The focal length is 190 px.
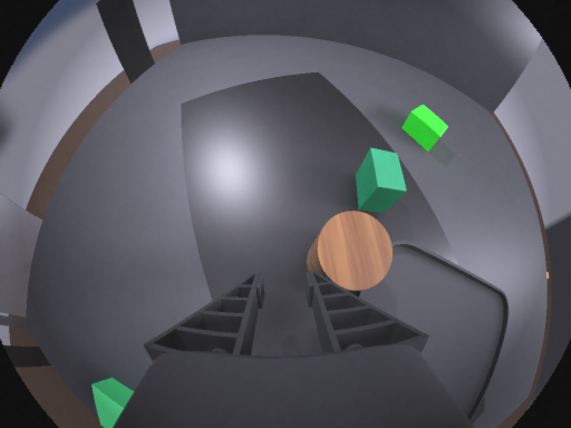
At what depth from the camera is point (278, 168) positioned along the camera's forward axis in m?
0.205

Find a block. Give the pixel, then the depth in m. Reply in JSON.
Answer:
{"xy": [379, 181], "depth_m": 0.147}

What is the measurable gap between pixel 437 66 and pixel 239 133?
66.8cm

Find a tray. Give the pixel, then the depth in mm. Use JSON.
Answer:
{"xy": [446, 318], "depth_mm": 137}

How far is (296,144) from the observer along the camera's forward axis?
0.220 m

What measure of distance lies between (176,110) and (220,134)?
119 millimetres

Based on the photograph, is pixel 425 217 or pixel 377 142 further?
pixel 377 142

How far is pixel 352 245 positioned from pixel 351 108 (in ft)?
0.770

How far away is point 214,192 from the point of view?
0.192m

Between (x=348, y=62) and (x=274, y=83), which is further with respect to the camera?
(x=348, y=62)

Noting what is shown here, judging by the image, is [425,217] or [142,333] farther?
[425,217]

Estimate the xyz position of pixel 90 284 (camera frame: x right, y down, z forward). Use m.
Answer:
(-0.243, 0.088, 0.142)

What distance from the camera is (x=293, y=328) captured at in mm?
144

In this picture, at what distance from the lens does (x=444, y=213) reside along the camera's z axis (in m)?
0.189

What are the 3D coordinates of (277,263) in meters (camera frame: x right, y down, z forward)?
(-0.007, 0.043, 0.166)

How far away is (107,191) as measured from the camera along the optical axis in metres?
0.193

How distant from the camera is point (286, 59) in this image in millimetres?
326

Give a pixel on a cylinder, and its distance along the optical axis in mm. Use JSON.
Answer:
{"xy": [351, 251], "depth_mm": 117}

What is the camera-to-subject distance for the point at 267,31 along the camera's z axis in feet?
1.342

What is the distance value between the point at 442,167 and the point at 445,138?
0.301 ft
